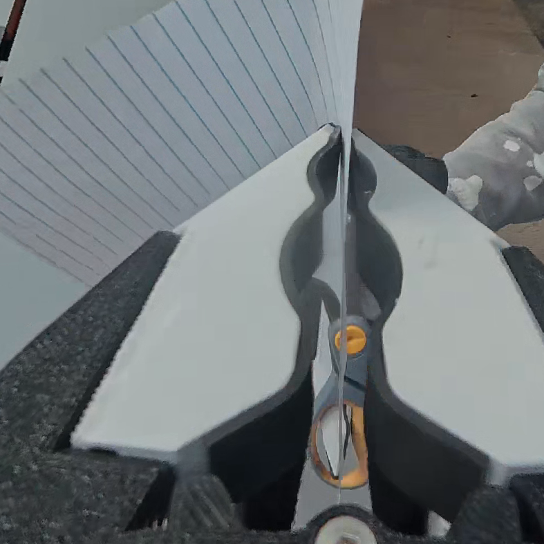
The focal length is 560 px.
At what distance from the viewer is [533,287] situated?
0.084 metres

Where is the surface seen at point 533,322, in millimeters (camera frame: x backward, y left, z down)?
(-79, -39, 6)

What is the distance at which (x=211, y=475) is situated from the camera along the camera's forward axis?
7.1 centimetres

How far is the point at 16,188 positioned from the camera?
7.27 inches

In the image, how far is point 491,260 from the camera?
3.51 inches

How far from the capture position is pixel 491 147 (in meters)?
0.445

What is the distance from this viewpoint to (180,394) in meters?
0.075

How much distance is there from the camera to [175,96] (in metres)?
0.164

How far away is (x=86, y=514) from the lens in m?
0.065

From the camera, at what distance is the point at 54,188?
0.184m
